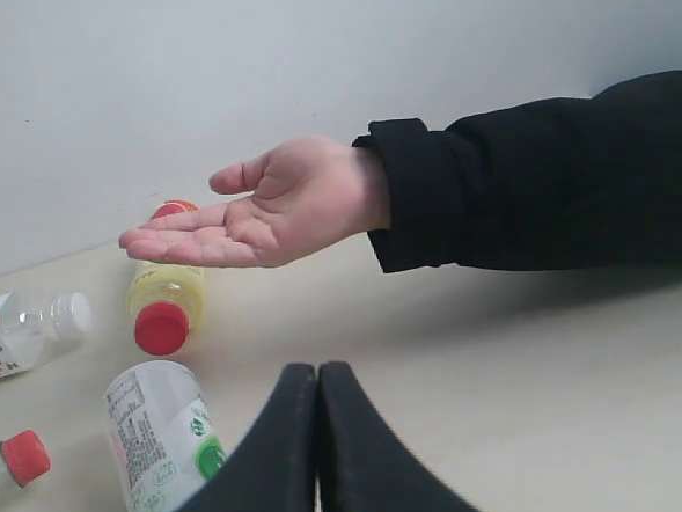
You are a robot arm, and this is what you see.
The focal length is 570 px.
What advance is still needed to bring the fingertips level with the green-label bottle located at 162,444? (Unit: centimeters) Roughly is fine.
About 15 centimeters.
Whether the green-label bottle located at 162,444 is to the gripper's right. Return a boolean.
False
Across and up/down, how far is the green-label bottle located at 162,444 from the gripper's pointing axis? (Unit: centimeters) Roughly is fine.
Left 8 centimeters; down 13 centimeters.
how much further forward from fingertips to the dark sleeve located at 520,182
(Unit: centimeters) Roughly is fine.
About 21 centimeters.
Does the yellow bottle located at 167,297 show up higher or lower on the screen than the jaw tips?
Higher.
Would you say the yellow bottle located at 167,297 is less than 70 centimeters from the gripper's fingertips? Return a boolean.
True
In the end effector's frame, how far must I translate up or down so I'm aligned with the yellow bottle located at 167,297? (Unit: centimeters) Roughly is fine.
Down 13 centimeters.
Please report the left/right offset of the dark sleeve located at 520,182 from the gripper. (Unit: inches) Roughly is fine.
Right 5 inches.
